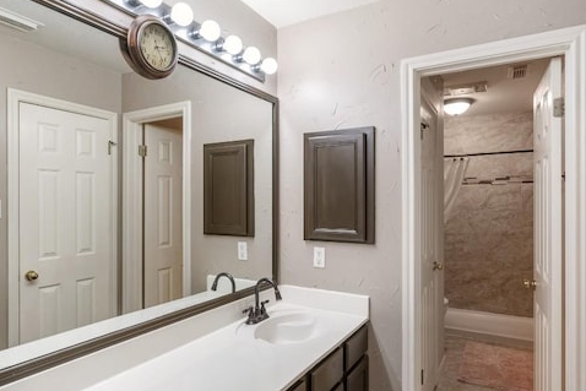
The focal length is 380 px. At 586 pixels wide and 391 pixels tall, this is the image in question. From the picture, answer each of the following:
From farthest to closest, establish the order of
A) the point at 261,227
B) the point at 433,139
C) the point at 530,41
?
1. the point at 433,139
2. the point at 261,227
3. the point at 530,41

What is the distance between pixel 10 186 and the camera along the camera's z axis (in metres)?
1.08

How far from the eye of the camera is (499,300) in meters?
3.80

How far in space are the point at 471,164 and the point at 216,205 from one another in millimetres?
3124

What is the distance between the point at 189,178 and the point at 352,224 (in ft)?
2.82

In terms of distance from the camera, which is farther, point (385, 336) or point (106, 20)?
point (385, 336)

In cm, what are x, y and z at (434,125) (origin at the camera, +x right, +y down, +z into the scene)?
(97, -47, 264)

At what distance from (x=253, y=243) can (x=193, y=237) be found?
1.33 feet

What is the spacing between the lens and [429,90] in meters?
2.46

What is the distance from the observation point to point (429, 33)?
6.14 ft

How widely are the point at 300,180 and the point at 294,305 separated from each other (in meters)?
0.71

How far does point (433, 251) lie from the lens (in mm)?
2588

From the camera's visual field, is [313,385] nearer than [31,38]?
No

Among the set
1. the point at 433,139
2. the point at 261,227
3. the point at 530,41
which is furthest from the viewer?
the point at 433,139

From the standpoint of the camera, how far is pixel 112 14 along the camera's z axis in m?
1.35

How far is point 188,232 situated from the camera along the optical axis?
5.63ft

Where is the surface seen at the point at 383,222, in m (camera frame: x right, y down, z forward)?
(0.46, 0.14, 1.94)

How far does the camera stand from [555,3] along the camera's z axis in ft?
5.32

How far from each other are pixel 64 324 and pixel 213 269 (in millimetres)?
735

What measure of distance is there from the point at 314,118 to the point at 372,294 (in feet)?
3.28

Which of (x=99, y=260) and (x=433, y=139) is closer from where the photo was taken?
(x=99, y=260)

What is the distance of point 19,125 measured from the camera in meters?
1.10

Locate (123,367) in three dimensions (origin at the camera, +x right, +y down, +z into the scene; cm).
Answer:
(-58, 59, 127)
